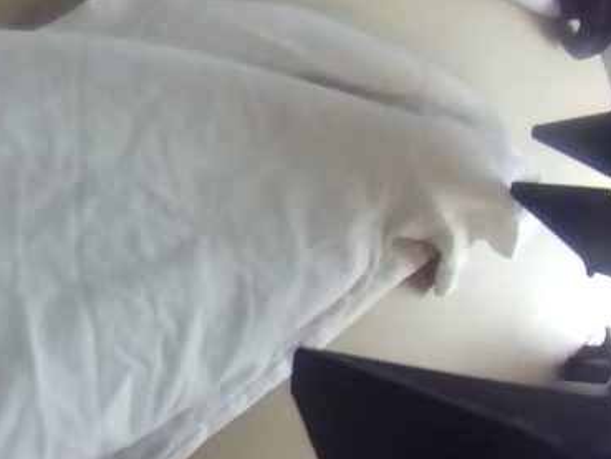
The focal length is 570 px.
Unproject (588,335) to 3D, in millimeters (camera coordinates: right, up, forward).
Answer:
(296, -103, 525)

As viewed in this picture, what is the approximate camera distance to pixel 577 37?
53.2 centimetres

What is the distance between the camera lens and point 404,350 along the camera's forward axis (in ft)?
1.19

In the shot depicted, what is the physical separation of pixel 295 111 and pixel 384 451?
0.727ft

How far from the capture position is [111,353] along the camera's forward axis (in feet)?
0.71

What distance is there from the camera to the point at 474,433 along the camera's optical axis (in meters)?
0.07

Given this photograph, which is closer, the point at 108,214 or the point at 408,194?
the point at 108,214

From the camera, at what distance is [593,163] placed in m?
0.43

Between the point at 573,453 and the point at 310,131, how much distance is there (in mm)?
248

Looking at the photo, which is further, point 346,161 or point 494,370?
point 494,370

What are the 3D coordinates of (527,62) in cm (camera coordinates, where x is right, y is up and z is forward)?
(21.5, 14.7, 49.1)

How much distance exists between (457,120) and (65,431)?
0.29 m

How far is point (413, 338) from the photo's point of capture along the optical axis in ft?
1.20

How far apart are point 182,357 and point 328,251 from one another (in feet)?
0.32

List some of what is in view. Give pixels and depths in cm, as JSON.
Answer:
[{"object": "cloth", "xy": [33, 171], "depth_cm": 21.1}]

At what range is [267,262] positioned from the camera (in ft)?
0.90

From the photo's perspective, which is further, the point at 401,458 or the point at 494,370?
the point at 494,370

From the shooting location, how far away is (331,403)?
0.10 m
